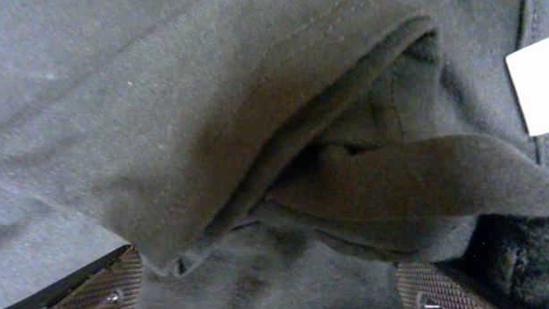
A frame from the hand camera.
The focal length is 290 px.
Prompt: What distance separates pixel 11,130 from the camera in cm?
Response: 11.4 centimetres.

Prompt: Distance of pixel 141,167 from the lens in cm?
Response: 10.8 centimetres.

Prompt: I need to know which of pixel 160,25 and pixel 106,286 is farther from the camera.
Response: Pixel 160,25.

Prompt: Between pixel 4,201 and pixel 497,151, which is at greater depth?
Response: Pixel 4,201.

